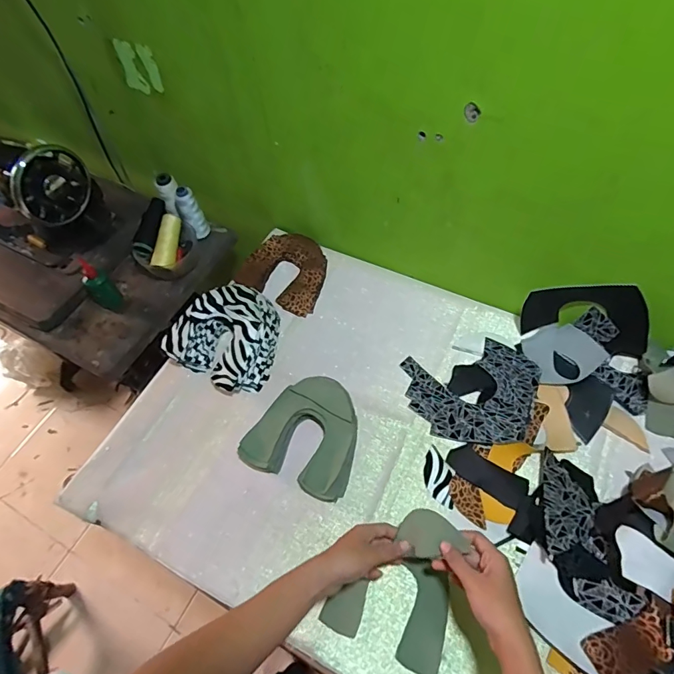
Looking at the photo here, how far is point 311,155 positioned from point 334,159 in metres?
0.043

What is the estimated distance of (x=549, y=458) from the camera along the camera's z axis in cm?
62.8

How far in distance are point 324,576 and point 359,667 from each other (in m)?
0.149

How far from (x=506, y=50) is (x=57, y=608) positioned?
1.597m

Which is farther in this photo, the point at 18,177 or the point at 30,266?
the point at 30,266

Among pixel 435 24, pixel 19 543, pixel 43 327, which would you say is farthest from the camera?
pixel 19 543

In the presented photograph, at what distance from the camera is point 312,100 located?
648 mm

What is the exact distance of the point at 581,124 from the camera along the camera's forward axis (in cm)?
51.4

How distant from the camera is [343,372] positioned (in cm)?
75.1

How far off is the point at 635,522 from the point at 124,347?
82.2 centimetres

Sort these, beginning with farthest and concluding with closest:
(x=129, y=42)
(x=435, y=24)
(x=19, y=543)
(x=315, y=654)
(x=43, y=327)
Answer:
1. (x=19, y=543)
2. (x=43, y=327)
3. (x=129, y=42)
4. (x=315, y=654)
5. (x=435, y=24)

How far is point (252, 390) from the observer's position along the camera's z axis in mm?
746

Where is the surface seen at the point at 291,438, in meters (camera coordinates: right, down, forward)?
(-0.071, 0.159, 0.704)

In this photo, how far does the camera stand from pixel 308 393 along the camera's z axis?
0.695 meters

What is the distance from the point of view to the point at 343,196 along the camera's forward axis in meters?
0.772

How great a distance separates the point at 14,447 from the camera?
1518 mm

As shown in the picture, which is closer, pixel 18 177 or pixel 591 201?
pixel 591 201

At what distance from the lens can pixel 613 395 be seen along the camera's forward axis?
0.681 m

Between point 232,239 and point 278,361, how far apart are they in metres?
0.322

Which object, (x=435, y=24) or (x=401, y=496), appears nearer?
(x=435, y=24)

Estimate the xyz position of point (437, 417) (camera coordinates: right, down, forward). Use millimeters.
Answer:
(156, 124, 695)

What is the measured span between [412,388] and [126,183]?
2.680 ft

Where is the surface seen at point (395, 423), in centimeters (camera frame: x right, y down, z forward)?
(9.1, 13.4, 70.0)
